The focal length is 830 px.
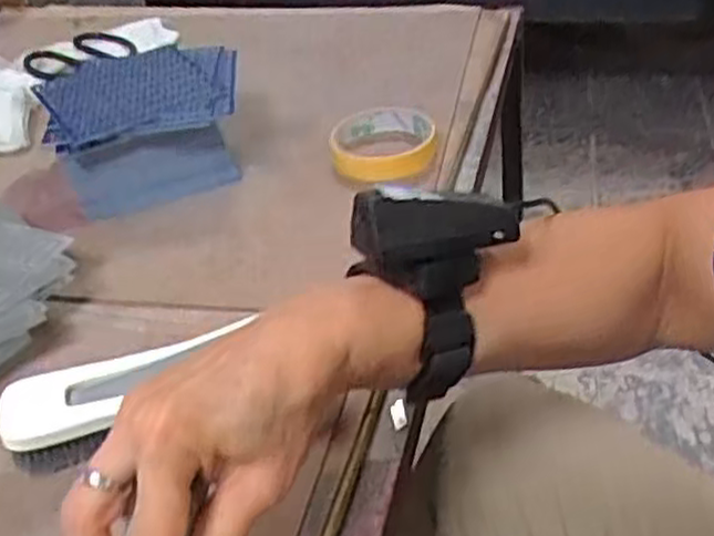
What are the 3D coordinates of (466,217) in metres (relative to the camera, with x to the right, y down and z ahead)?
(0.047, -0.022, 0.357)

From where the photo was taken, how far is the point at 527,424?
510mm

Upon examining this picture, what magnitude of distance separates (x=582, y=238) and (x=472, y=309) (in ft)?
0.234

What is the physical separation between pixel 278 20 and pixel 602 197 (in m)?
1.194

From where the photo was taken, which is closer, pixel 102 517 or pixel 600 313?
pixel 102 517

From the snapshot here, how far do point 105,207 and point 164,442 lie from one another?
400 millimetres

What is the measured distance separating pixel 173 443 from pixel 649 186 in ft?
6.380

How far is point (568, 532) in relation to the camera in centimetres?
46.7

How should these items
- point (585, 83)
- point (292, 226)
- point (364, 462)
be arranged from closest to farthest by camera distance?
point (364, 462) < point (292, 226) < point (585, 83)

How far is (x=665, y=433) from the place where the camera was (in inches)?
56.50

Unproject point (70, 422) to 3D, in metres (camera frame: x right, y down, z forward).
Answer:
(-0.152, 0.082, 0.443)

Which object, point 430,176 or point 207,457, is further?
point 430,176

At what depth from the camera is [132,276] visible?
0.589m

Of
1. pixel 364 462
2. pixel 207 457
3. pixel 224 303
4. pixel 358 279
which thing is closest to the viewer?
pixel 207 457

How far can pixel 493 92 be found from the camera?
792mm

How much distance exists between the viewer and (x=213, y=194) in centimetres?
66.7

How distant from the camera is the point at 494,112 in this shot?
78.6cm

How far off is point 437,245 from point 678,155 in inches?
77.68

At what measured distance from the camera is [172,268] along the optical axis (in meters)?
0.592

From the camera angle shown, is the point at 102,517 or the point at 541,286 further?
the point at 541,286

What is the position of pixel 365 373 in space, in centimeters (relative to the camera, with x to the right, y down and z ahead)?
(0.4, 4.6, 35.6)

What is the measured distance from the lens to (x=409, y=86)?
2.864 feet

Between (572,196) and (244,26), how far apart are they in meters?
1.069
